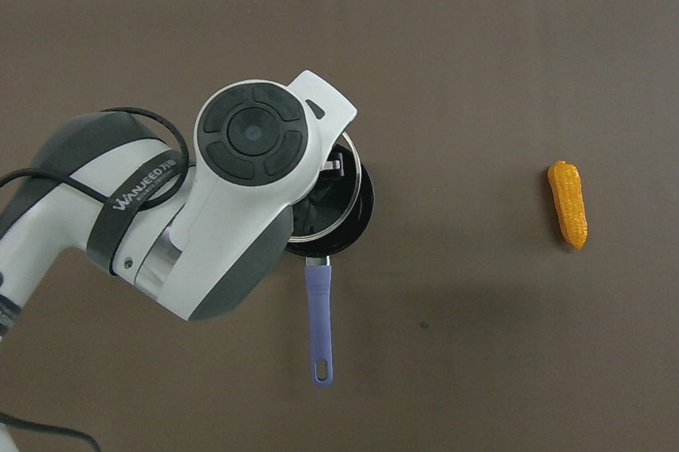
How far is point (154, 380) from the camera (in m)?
0.829
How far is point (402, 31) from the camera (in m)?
0.922
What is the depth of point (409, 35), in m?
0.922
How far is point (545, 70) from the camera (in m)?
0.905
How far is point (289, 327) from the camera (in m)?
0.850
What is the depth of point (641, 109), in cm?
89.5
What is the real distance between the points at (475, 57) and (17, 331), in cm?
85.1
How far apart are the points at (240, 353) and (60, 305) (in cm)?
28.9
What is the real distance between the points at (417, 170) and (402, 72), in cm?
16.7
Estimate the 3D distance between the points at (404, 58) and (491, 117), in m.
0.175
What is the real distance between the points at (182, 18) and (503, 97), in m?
0.557
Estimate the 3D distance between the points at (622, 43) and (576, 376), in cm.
55.5
